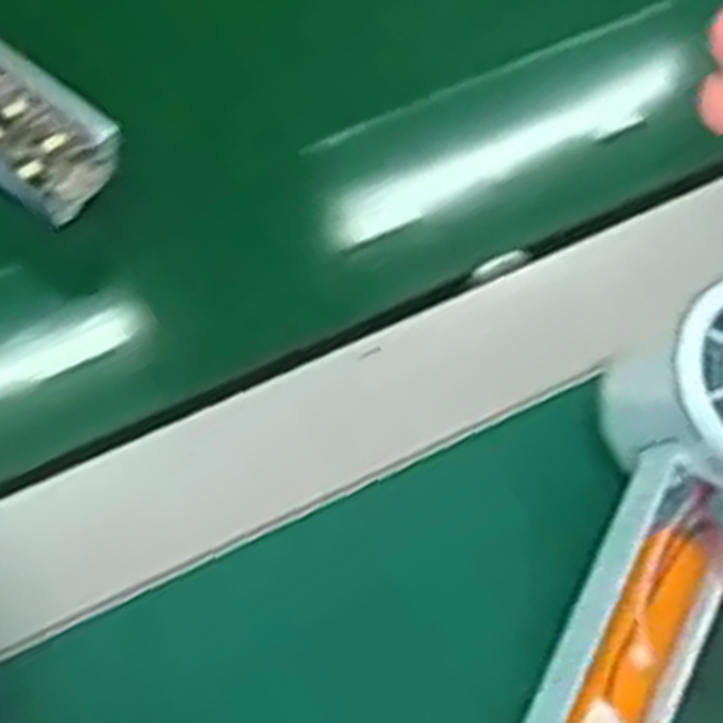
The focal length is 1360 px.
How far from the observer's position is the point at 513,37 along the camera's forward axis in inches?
44.96

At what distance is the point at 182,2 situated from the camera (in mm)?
1041

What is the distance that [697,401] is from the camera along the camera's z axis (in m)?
0.36

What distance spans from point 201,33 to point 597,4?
0.35 m

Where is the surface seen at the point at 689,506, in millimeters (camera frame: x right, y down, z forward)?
(85, 37, 369)

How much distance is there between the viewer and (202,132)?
41.72 inches

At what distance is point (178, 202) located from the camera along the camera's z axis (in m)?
1.05

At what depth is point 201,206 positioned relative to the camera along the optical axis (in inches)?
41.77

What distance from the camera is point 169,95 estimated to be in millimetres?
1047

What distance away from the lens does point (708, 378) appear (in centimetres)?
36.3

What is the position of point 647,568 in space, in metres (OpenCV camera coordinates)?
(0.073, 0.053, 0.363)

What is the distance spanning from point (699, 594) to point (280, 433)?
203 mm

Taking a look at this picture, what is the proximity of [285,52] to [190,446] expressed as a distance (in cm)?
62.2

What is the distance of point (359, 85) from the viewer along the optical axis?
1091 millimetres

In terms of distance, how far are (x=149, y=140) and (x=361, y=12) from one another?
7.82 inches

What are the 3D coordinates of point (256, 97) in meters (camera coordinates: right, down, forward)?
(-0.083, -0.209, 1.066)
